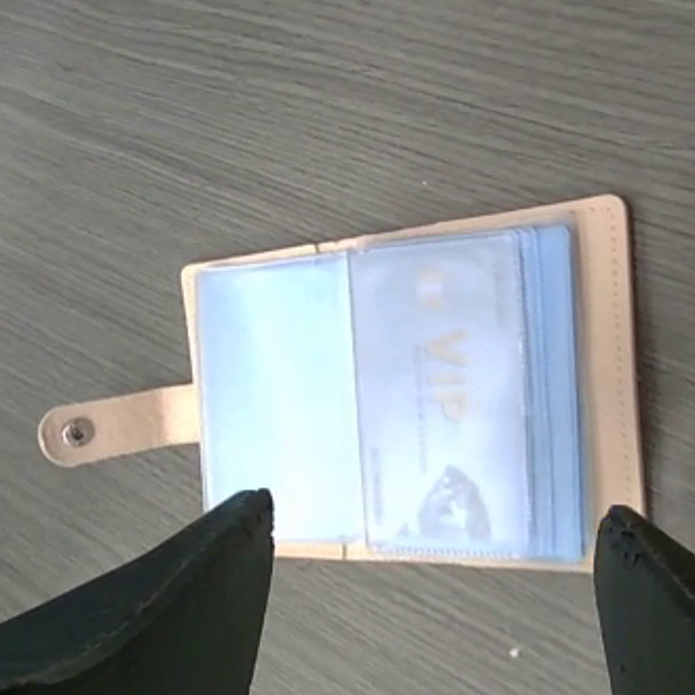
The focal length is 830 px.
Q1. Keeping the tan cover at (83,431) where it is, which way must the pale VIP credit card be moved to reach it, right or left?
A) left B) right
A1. A)

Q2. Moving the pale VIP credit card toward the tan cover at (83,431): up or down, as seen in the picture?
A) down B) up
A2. A)

